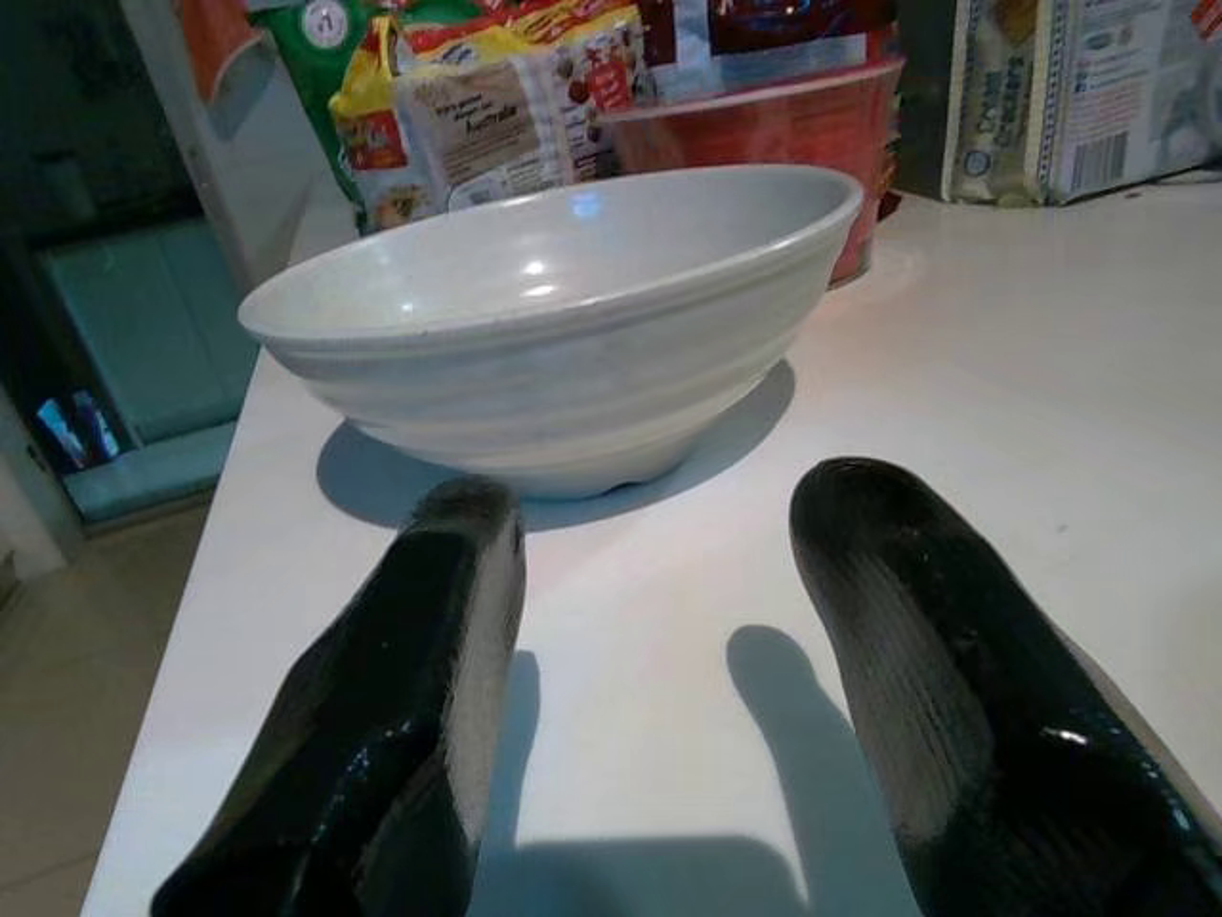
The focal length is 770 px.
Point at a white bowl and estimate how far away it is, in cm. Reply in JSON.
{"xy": [548, 342], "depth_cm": 14.0}
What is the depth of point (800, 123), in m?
0.301
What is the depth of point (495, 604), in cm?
9.1
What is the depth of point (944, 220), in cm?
41.2
